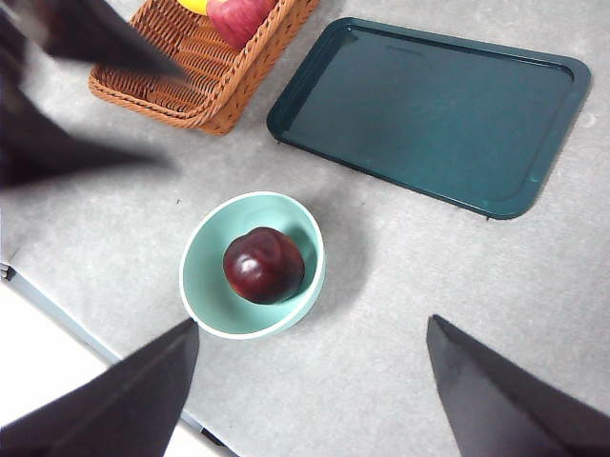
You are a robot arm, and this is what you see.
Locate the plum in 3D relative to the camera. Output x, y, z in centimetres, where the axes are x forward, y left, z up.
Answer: [30.6, 3.4, -2.8]
